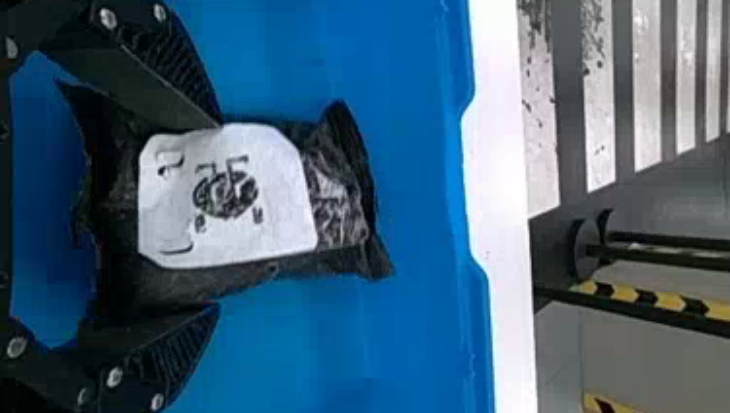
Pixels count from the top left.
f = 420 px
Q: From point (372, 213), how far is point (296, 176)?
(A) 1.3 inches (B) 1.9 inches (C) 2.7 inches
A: B
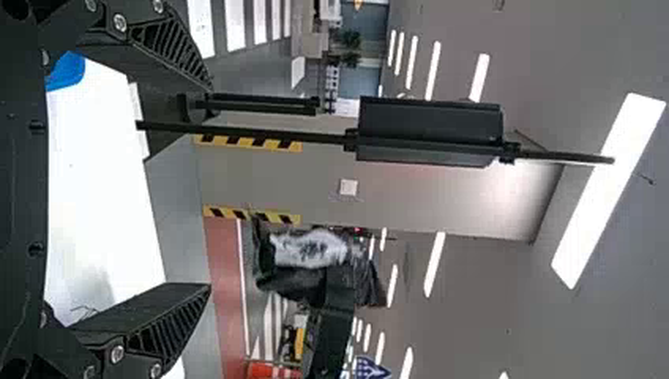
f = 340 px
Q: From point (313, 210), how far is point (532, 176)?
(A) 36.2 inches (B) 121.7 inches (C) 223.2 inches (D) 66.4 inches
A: D
